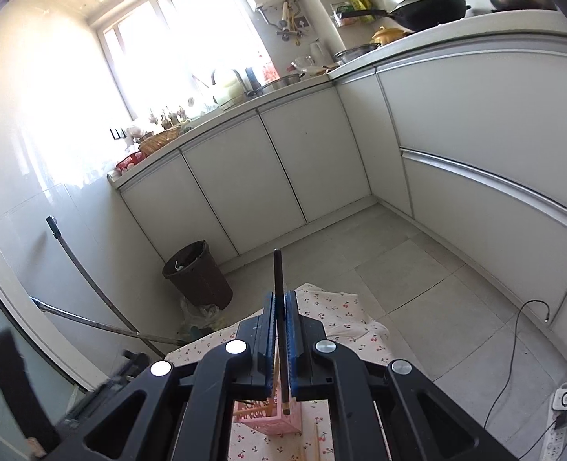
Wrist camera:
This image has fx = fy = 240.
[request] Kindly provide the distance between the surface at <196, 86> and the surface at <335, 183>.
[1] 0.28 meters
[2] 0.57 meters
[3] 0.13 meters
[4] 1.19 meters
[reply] [4]
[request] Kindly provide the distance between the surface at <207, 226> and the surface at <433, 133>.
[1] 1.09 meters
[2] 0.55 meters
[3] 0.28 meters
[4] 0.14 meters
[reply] [1]
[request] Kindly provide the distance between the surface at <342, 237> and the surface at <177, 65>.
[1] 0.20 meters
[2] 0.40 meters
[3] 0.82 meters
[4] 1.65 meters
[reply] [4]
